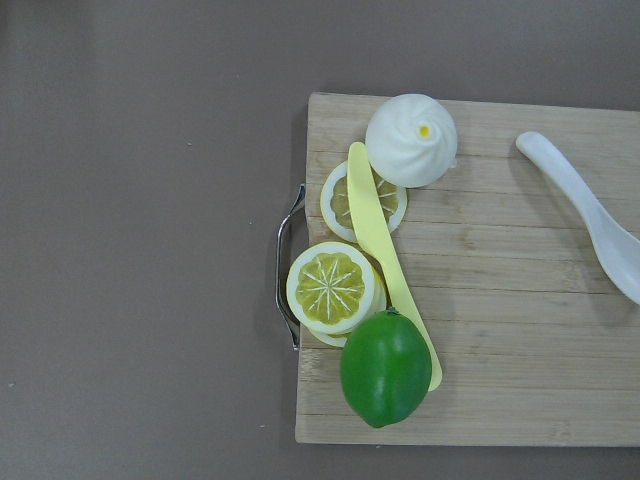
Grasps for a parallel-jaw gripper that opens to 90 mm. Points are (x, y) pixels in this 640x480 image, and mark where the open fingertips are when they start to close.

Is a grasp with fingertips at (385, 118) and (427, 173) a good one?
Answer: No

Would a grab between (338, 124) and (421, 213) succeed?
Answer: No

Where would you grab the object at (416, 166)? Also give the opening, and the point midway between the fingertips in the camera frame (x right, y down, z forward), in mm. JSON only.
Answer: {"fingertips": [[366, 99], [445, 191]], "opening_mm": 81, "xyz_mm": [57, -64, 309]}

